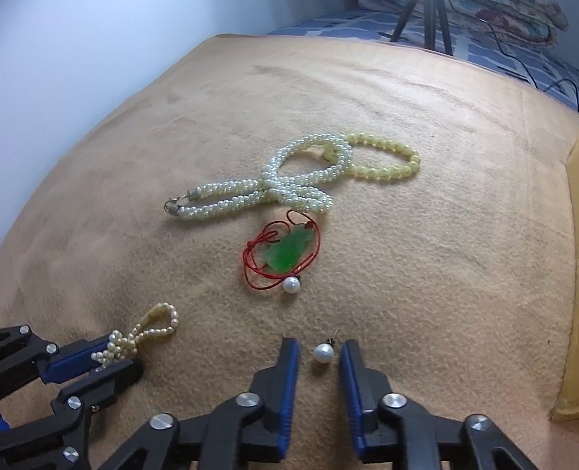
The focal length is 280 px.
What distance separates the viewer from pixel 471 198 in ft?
0.519

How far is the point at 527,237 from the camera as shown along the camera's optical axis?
0.440ft

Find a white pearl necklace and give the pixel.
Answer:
(268,188)

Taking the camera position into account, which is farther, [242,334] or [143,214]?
[143,214]

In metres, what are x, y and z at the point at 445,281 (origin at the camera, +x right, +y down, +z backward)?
(0.079, 0.022, -0.127)

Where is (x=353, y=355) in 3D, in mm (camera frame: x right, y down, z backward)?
(24, 46, -99)

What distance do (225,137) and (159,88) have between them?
0.253 m

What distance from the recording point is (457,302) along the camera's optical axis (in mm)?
119

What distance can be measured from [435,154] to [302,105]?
0.435 ft

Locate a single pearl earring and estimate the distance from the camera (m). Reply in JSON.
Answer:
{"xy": [324, 353], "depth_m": 0.112}

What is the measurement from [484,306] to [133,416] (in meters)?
0.195

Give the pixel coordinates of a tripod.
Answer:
(429, 4)

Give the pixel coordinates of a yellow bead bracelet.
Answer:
(387, 160)

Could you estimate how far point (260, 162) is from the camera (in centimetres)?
20.6

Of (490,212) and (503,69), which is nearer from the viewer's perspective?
(490,212)

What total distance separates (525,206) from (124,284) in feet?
0.920

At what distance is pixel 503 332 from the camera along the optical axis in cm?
10.4

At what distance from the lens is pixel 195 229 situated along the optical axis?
0.177 m

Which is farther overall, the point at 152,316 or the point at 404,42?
the point at 404,42

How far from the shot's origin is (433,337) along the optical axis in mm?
112

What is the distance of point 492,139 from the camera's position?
0.197 meters
